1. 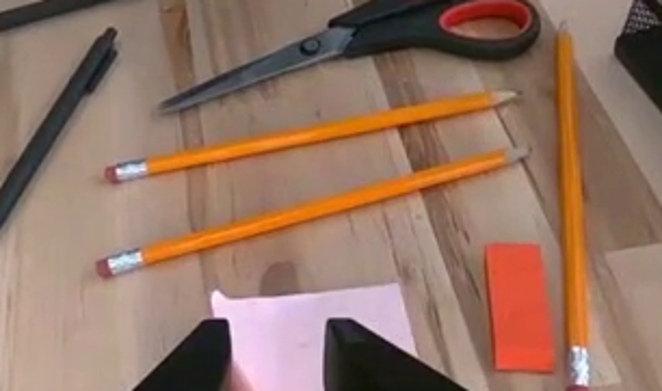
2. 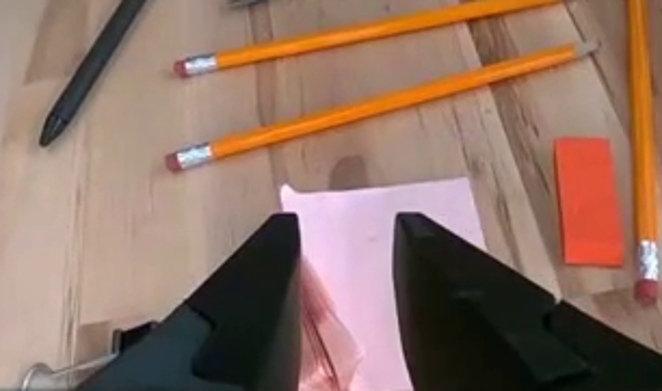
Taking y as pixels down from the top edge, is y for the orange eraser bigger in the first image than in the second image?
yes

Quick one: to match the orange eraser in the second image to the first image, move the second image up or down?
down

